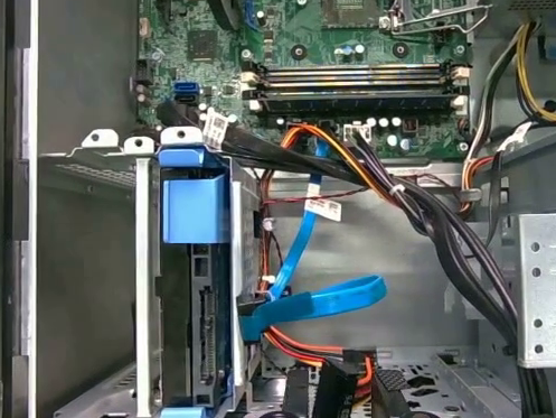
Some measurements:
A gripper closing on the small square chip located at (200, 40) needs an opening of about 0.02 m.
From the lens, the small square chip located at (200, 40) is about 0.33 m away.
